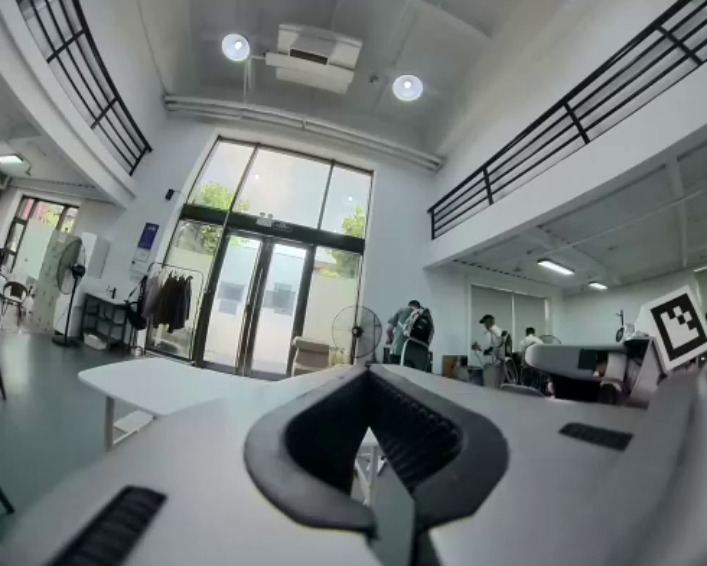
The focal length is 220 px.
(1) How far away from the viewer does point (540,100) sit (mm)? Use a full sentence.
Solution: The z-distance from the camera to point (540,100) is 1800 millimetres.
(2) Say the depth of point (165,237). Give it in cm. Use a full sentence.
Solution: The distance between the lens and point (165,237) is 305.3 centimetres.
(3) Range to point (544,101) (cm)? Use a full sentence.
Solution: From the lens, point (544,101) is about 173.8 centimetres away.
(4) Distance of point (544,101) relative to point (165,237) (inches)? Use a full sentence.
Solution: Measured in 3D, the distance from point (165,237) to point (544,101) is 244.4 inches.
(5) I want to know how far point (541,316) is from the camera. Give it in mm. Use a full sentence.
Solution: Measured from the camera, point (541,316) is 5027 millimetres away.
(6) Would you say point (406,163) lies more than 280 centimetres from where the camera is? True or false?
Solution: True
